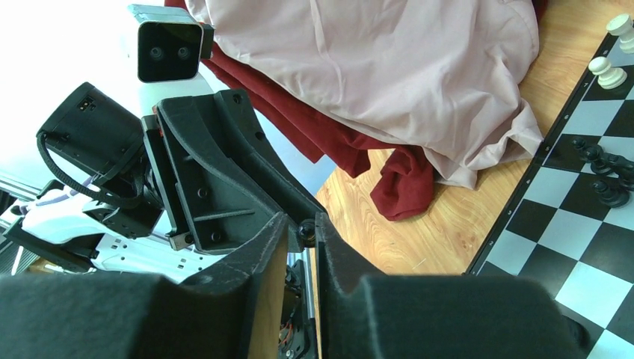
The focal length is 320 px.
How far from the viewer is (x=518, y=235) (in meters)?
0.268

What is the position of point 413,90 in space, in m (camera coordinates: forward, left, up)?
(0.328, -0.101, 0.089)

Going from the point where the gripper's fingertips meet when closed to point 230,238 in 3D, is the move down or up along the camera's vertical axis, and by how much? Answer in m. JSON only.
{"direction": "down", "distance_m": 0.020}

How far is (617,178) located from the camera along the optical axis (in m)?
0.224

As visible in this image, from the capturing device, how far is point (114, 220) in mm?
312

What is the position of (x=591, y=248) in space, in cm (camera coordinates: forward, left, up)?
(21.8, -19.0, -4.9)

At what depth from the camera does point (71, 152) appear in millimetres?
243

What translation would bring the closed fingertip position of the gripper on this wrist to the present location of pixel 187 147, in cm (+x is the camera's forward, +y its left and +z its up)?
(3.9, 6.8, 3.7)

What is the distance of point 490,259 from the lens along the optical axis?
28.0 cm

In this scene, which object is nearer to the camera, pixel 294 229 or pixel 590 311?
pixel 294 229

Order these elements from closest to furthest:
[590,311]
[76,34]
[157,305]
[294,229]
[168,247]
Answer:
1. [157,305]
2. [294,229]
3. [590,311]
4. [168,247]
5. [76,34]

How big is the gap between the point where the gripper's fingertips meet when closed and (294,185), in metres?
0.041

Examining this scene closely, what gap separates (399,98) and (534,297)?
1.047 feet

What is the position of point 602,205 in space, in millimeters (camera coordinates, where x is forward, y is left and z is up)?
(225, -203, -20)

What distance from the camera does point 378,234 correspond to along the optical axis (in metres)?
0.473

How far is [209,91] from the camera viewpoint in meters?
0.237

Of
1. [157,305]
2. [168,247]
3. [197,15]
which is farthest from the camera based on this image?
[168,247]

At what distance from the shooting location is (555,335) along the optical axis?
1.20 inches

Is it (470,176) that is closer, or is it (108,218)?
(108,218)

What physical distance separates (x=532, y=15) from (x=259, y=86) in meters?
0.325

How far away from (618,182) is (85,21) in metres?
0.828

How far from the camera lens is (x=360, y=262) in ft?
0.287

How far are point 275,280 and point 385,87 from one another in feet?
1.004

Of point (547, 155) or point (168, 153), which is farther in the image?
point (547, 155)

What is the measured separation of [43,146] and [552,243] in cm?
38.5

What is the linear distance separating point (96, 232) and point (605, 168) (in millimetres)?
511

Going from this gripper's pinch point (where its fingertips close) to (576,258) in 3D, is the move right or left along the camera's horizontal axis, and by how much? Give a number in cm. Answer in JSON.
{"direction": "right", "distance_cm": 19.0}
